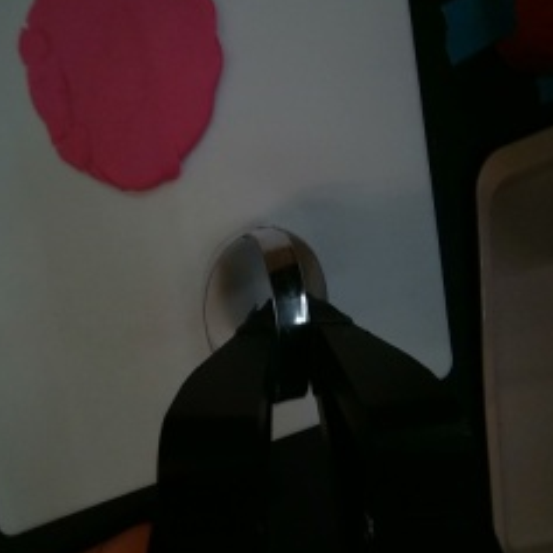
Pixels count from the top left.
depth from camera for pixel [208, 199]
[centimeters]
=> 18.8 cm
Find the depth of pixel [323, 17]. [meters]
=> 0.181 m
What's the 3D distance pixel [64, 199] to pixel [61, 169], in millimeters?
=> 11 mm
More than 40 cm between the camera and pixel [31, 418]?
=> No
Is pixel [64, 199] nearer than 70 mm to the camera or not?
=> No
